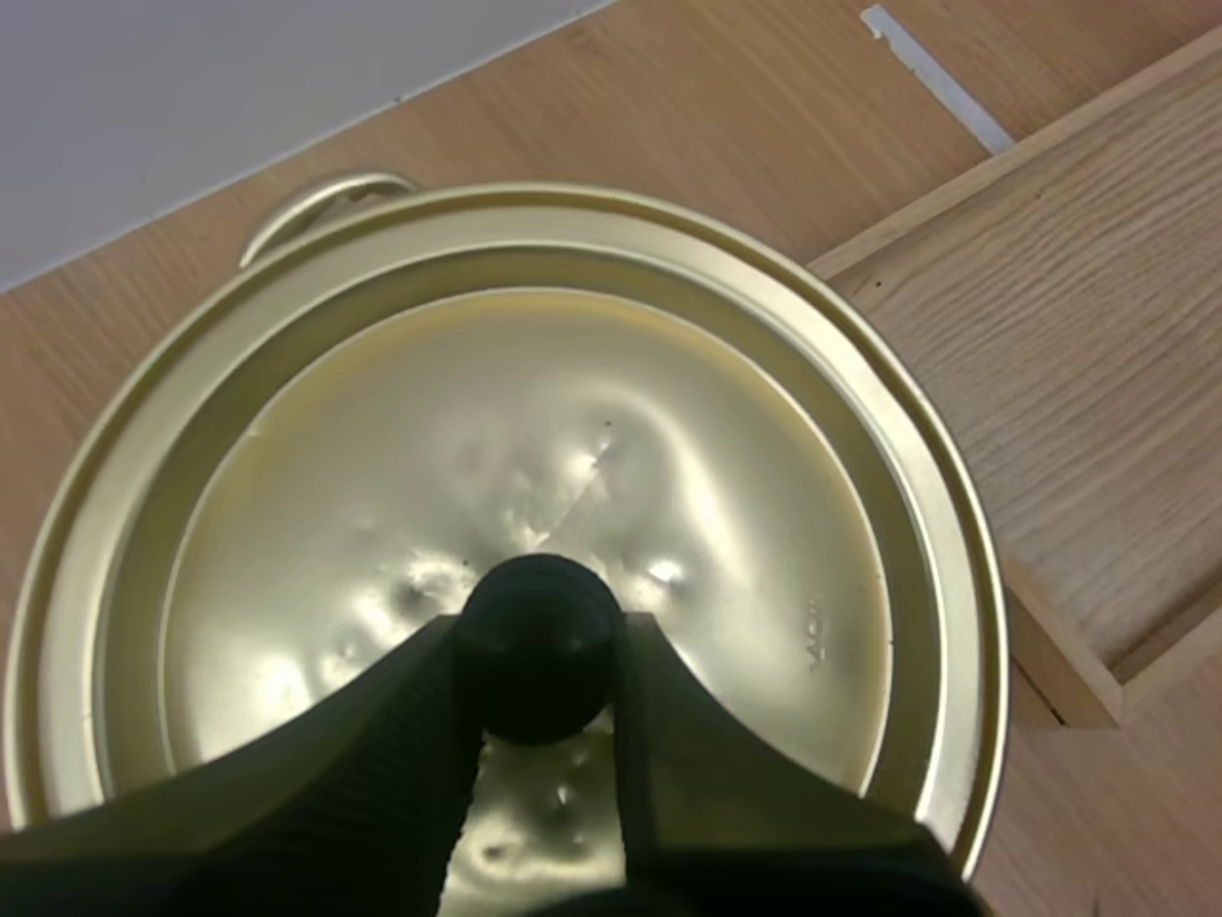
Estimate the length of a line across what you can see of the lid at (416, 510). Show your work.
Real size ≈ 17.2 cm
Edge pixels: (61, 492), (988, 539)
Size in pixels = √((988 − 61)² + (539 − 492)²) = 928 px
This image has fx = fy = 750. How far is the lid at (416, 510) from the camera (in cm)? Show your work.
Depth = focal length × real size / size in pixels = 750 × 17.2 / 928 = 13.9 cm
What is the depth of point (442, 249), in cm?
14.7
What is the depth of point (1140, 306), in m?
0.26
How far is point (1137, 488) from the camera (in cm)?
23.6
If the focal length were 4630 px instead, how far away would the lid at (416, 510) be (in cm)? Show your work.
Depth = focal length × real size / size in pixels = 4630 × 17.2 / 928 = 85.8 cm
